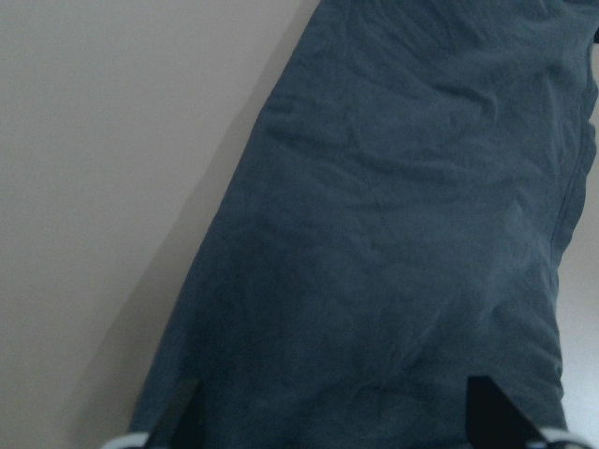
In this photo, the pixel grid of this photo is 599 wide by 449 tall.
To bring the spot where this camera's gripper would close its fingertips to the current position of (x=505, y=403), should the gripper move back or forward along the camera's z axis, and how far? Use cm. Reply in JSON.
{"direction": "back", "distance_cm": 3.6}

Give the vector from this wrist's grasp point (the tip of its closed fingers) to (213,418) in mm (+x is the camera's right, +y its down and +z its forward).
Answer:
(-59, 43, 65)

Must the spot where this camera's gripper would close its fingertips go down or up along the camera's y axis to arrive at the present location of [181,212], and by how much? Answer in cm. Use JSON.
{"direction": "up", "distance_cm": 6.4}

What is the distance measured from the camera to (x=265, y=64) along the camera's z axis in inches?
10.09

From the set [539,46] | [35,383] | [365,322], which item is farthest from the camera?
[539,46]

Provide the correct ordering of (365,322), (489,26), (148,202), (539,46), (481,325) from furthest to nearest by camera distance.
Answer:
(539,46) → (489,26) → (481,325) → (365,322) → (148,202)

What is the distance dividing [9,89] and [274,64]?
138 mm

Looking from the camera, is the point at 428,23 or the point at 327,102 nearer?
the point at 327,102

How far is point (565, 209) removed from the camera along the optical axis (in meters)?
0.453

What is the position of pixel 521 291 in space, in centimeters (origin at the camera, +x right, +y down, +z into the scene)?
(18.5, 5.7, 36.6)

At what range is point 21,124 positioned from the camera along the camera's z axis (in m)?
0.185

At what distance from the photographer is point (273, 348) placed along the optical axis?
24.4cm

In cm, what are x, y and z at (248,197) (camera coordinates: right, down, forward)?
(-3.1, -1.5, 24.6)

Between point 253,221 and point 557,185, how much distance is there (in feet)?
1.119

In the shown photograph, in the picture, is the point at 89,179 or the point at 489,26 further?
the point at 489,26

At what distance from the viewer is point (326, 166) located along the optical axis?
0.276 meters

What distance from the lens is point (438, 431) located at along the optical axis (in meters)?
0.284

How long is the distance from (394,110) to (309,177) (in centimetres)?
9.1

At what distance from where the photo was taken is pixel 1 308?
0.580 ft

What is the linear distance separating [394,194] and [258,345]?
0.141m

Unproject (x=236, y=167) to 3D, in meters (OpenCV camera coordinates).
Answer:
(-0.038, -0.031, 0.242)

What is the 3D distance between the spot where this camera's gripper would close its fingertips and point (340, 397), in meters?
0.109

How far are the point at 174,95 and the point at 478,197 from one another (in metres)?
0.248

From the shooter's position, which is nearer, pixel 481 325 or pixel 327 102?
pixel 327 102

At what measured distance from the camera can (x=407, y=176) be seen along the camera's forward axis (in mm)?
310

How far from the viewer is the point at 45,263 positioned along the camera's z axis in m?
0.187

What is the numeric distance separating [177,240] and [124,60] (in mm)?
92
